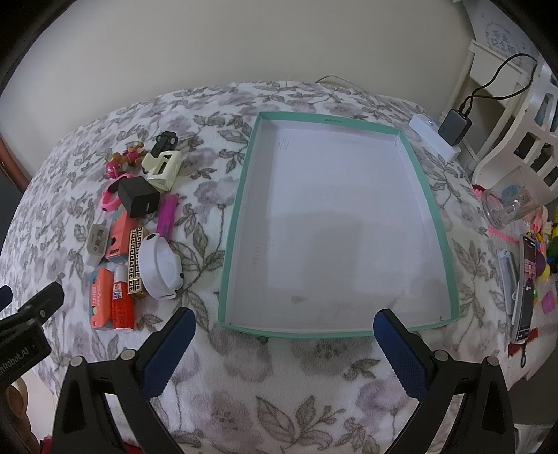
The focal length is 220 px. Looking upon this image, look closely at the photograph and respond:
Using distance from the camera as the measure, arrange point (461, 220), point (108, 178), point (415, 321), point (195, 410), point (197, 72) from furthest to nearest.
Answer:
1. point (197, 72)
2. point (108, 178)
3. point (461, 220)
4. point (415, 321)
5. point (195, 410)

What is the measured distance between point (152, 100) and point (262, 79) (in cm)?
29.6

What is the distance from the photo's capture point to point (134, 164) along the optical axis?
27.6cm

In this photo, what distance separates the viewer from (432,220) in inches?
8.59

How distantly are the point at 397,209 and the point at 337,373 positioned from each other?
199 millimetres

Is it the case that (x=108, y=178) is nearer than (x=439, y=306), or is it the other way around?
(x=439, y=306)

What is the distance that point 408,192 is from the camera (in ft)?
0.823

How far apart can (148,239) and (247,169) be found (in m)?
0.132

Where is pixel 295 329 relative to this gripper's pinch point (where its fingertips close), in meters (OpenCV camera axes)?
(0.011, 0.038, 0.053)

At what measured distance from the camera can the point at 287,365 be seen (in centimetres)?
17.0

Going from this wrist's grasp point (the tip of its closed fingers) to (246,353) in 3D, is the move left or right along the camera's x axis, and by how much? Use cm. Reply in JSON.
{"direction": "left", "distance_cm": 3.4}

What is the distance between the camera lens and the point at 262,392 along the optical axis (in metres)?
0.158

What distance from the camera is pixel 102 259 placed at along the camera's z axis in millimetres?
208

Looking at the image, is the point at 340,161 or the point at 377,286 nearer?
the point at 377,286

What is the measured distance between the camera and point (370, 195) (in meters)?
0.245

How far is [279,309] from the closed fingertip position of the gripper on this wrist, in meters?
0.064

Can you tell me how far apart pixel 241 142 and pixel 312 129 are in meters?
0.111

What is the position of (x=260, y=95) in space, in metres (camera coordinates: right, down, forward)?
(-0.046, -0.305, 0.357)

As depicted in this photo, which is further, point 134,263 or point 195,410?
point 134,263

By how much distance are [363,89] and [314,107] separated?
0.197 meters

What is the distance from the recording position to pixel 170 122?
1.071 ft

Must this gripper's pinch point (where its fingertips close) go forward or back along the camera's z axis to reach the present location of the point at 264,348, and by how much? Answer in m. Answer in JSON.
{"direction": "forward", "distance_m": 0.047}

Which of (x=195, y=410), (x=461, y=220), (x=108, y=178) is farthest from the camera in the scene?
(x=108, y=178)

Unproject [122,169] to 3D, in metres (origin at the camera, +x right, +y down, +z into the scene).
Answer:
(-0.249, -0.120, 0.250)

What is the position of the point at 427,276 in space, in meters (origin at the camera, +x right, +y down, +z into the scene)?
(0.162, 0.034, 0.201)

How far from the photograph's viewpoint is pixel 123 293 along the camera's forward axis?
0.177 metres

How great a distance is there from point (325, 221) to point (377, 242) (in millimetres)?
62
